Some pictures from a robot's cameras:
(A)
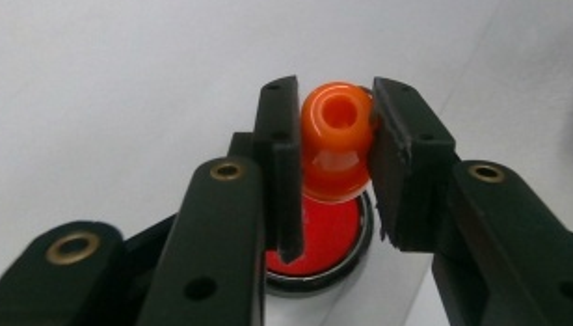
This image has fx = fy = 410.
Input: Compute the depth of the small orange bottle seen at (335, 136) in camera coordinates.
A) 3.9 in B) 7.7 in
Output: A) 3.9 in
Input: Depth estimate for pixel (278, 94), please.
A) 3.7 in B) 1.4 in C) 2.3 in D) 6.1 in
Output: A) 3.7 in
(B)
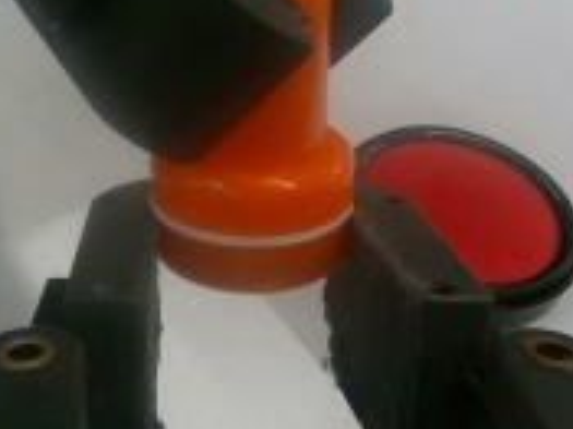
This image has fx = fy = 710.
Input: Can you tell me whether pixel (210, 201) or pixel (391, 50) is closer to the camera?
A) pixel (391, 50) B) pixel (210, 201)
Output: B) pixel (210, 201)
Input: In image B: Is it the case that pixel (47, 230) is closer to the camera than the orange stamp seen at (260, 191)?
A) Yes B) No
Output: B) No
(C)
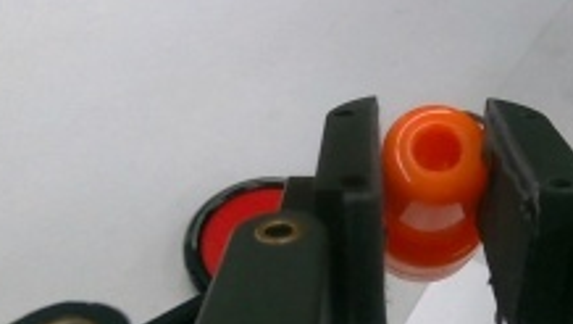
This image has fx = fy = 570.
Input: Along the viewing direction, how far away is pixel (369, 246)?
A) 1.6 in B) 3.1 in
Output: B) 3.1 in
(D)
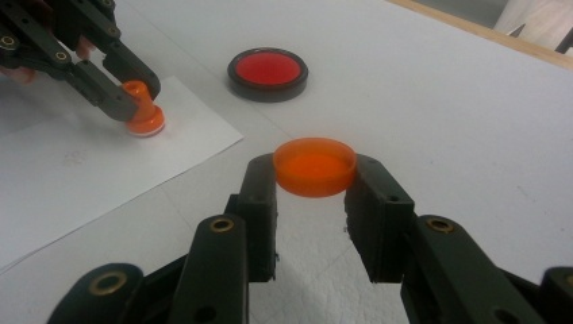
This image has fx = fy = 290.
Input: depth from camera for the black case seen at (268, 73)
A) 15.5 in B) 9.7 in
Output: B) 9.7 in
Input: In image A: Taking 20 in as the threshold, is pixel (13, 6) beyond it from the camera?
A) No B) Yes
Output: A) No
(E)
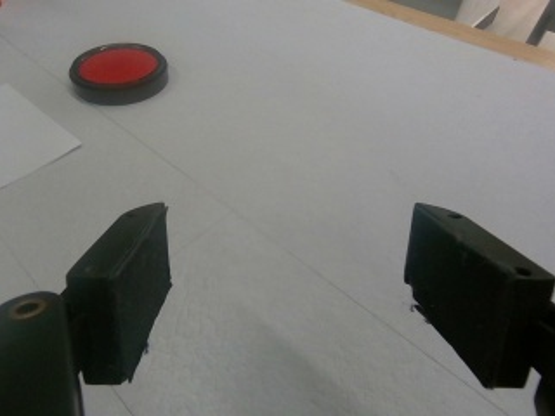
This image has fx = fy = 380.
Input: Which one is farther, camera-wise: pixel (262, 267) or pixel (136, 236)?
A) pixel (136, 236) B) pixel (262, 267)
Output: B) pixel (262, 267)
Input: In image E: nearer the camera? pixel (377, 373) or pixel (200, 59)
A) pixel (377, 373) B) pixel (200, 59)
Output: A) pixel (377, 373)
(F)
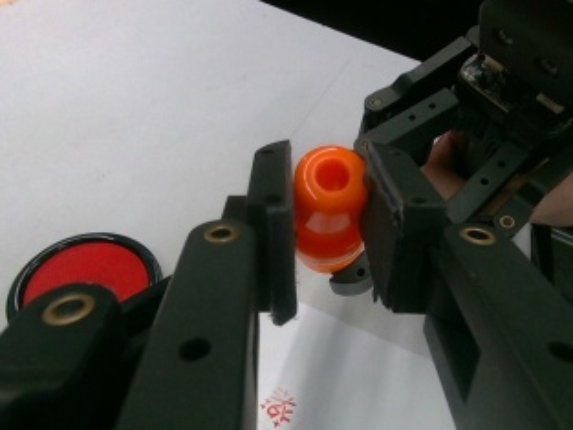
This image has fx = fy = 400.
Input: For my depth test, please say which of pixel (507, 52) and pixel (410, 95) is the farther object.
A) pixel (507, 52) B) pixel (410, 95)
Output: B) pixel (410, 95)
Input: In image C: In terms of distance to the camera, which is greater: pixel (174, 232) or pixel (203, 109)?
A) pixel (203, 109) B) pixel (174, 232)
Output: A) pixel (203, 109)
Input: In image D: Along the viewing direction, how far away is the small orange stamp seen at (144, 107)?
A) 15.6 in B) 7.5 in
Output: B) 7.5 in
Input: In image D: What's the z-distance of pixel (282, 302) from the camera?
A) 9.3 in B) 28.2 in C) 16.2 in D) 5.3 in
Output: D) 5.3 in
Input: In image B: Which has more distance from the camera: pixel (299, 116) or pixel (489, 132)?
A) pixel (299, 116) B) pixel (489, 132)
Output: B) pixel (489, 132)
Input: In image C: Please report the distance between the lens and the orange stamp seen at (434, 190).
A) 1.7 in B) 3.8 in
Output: B) 3.8 in
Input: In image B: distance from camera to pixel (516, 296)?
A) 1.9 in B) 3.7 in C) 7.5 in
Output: C) 7.5 in
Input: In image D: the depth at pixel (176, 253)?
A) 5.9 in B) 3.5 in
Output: A) 5.9 in
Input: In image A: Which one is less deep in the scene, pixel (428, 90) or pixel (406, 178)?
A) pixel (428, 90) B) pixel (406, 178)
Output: B) pixel (406, 178)
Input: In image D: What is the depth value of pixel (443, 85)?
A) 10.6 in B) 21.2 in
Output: A) 10.6 in
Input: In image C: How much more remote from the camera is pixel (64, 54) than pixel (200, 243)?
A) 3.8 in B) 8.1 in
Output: A) 3.8 in
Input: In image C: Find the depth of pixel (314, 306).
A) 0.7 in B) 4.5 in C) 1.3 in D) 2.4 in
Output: D) 2.4 in
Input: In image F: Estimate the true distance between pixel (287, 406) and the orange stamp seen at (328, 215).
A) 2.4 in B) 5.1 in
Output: B) 5.1 in
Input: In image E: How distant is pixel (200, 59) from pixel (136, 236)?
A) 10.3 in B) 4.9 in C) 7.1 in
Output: A) 10.3 in
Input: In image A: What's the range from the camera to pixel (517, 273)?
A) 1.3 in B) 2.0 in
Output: B) 2.0 in
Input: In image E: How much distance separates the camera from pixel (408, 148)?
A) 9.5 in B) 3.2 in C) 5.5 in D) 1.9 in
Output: A) 9.5 in
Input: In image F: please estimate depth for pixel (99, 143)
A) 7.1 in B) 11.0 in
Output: B) 11.0 in
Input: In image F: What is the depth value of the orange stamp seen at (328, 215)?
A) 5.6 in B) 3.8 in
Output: B) 3.8 in
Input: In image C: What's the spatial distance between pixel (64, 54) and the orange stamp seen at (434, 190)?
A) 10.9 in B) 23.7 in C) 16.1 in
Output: A) 10.9 in
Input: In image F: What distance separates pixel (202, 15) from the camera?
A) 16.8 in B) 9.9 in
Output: A) 16.8 in
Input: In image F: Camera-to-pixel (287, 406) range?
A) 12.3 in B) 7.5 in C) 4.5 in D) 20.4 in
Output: B) 7.5 in
